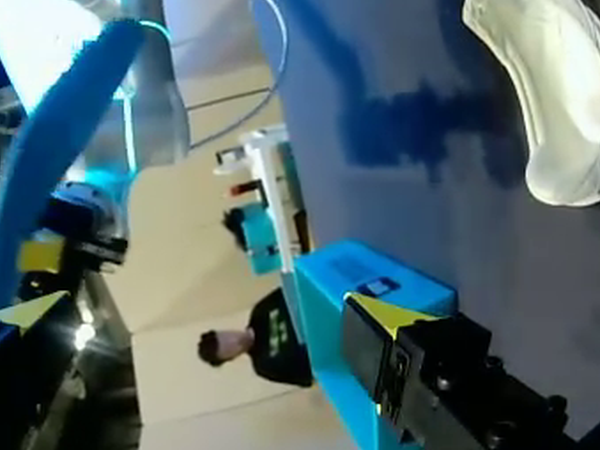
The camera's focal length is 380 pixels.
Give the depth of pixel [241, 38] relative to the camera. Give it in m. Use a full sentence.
Looking through the camera, pixel [241, 38] is about 2.1 metres away.
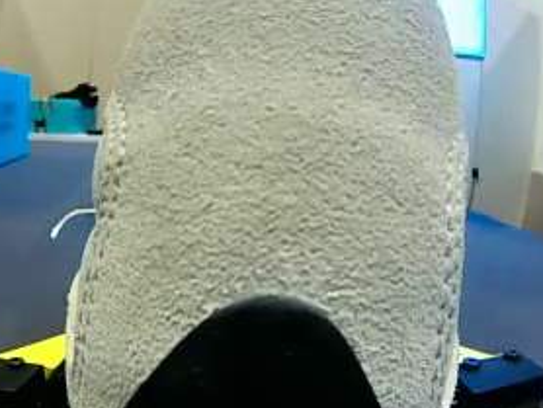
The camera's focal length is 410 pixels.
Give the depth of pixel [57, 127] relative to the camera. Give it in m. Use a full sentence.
Looking through the camera, pixel [57, 127] is about 1.7 metres away.
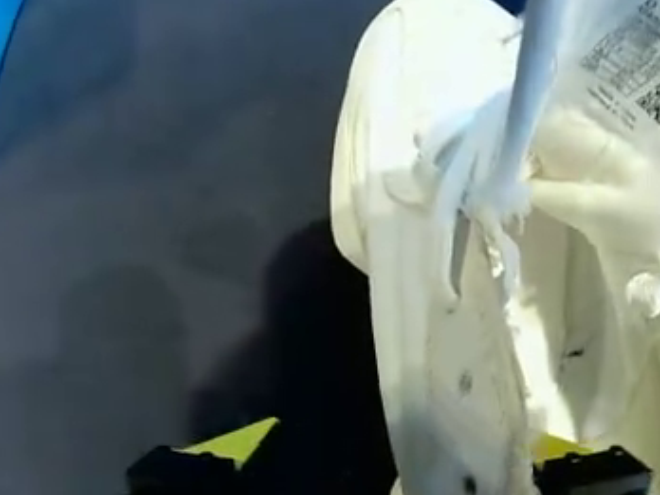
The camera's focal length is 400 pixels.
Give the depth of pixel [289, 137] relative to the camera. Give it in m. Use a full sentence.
Looking through the camera, pixel [289, 137] is about 0.2 metres away.
